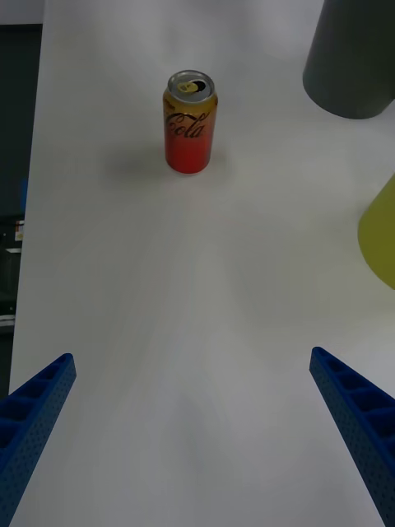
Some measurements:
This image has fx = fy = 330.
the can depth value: 373 mm.
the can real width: 62 mm.
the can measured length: 127 mm.
